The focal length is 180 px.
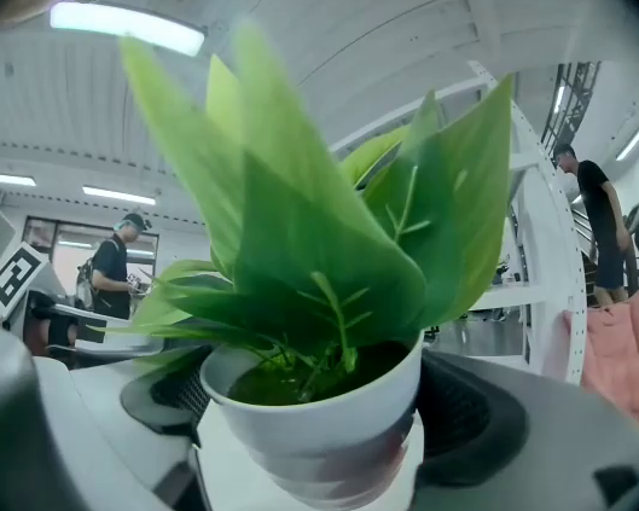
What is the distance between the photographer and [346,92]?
58.65 inches

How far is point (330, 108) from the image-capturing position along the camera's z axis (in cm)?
166.7

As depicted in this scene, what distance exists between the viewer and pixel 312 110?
169.8 centimetres

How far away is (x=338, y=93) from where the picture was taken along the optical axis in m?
1.506

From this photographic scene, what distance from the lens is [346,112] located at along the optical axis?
1.684m

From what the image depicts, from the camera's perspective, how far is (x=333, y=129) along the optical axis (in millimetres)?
1880

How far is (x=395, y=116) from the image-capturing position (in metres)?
0.744
